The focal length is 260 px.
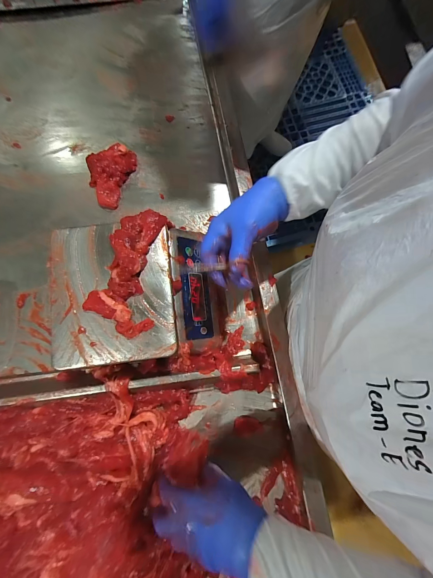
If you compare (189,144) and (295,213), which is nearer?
(295,213)

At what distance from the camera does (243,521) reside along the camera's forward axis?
30.4 centimetres

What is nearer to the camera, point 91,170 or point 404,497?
point 404,497

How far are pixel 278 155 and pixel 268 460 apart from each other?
4.336 feet

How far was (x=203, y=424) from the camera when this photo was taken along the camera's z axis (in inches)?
19.22

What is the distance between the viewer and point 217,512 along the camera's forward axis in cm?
31.9

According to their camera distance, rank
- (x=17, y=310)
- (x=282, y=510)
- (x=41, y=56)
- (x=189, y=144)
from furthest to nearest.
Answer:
(x=41, y=56) > (x=189, y=144) > (x=17, y=310) > (x=282, y=510)

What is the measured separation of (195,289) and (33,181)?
0.463m

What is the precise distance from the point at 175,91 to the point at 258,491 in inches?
34.46

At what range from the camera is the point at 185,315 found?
44.6 centimetres

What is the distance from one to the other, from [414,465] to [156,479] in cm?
42.6

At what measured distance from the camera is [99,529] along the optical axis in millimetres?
402

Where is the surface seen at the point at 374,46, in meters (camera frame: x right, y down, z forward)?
(0.632, -0.973, 1.046)

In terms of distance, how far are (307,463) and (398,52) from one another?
1576mm

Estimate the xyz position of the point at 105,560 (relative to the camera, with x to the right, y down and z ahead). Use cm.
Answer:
(-16.6, 40.3, 38.8)

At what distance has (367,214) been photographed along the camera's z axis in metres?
0.226

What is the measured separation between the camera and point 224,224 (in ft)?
1.187

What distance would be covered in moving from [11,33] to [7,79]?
0.157 meters

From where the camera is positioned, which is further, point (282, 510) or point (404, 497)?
point (282, 510)

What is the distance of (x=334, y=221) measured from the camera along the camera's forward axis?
0.889ft

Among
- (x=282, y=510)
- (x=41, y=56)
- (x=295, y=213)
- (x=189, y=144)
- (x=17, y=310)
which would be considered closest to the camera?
(x=295, y=213)

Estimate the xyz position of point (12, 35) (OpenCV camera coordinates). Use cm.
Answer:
(-53.6, -66.6, 68.5)

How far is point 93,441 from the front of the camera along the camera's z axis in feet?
1.452
